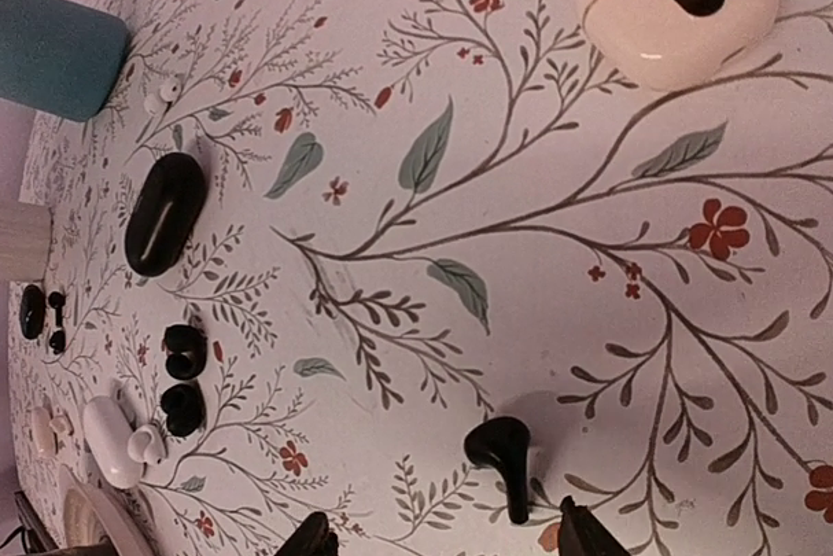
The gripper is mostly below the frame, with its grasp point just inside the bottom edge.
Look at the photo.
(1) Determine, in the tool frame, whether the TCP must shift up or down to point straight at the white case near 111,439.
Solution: down
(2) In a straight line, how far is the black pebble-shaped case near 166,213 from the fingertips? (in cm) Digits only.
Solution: 18.5
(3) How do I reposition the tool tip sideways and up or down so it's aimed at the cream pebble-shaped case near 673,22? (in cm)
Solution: 5.4 to the right; 10.7 up
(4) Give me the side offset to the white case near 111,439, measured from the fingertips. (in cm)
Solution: 19.2 to the left
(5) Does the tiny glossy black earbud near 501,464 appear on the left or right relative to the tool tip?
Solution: right
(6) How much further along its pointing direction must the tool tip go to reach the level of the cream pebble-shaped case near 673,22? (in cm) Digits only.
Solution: 4.5
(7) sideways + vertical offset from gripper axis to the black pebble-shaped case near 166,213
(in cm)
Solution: 12.9 to the left; 3.9 up
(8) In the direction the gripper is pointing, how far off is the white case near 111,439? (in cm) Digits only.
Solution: 9.8
